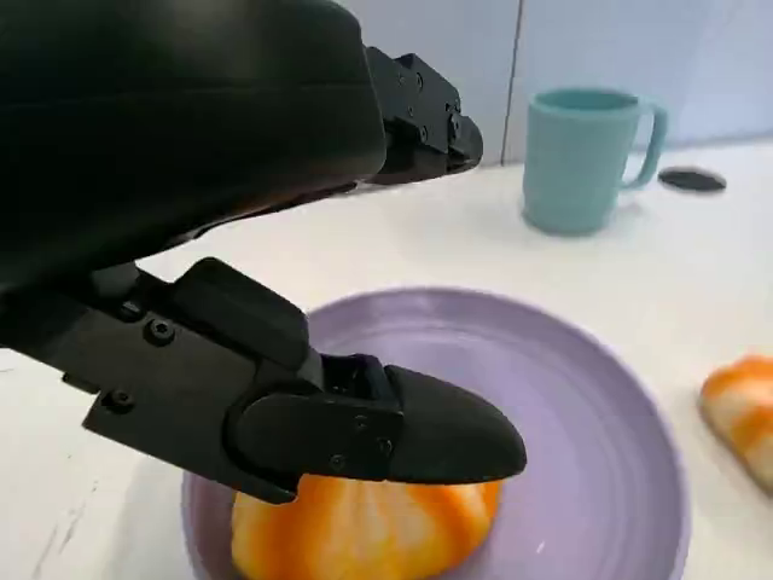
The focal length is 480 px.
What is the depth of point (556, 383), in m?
0.237
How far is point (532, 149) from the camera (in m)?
0.352
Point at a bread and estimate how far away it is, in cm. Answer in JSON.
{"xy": [364, 532], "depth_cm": 15.1}
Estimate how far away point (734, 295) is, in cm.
30.1
